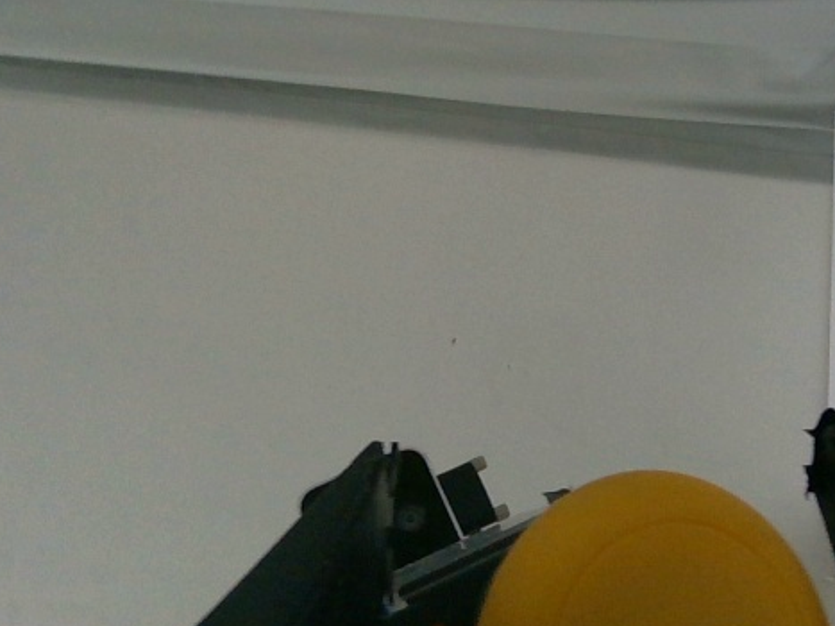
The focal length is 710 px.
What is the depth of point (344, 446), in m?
0.781
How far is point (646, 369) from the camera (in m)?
0.779
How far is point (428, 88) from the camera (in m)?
0.820
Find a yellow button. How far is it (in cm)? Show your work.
Pixel: (651, 592)
Edges: (490, 589), (812, 589)
Apparent span = 812 - 490 = 322 px
True span ≈ 3.3 cm
Distance = focal length · true span / apparent span = 710 · 3.3 / 322 = 7.3 cm
